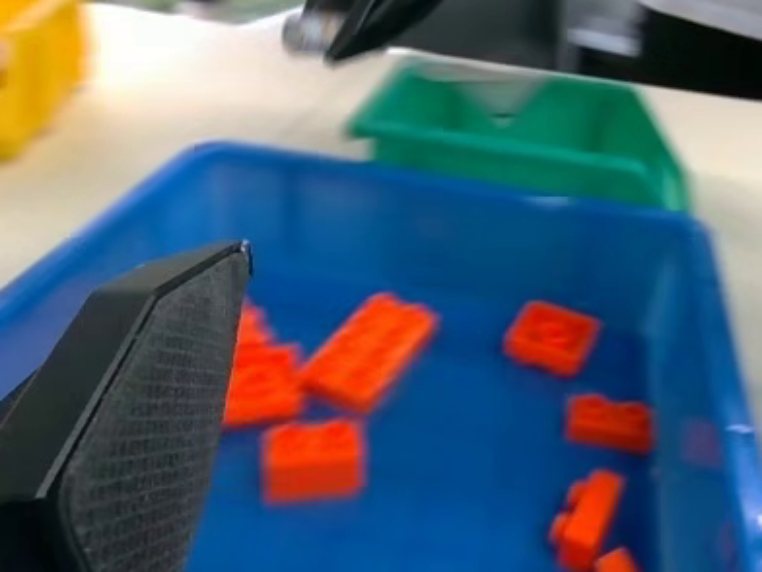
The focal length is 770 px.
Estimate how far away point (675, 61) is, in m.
0.905
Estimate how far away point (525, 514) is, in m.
0.252
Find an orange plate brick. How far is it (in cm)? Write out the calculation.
Location: (549, 337)
Edge pixels: (513, 324), (590, 351)
Size in the image = sqrt((590 - 513)^2 + (351 - 324)^2) = 82 px
True size ≈ 3.5 cm
Distance from the camera = focal length * true size / size in the image = 770 * 3.5 / 82 = 32.9 cm
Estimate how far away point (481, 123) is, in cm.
48.0
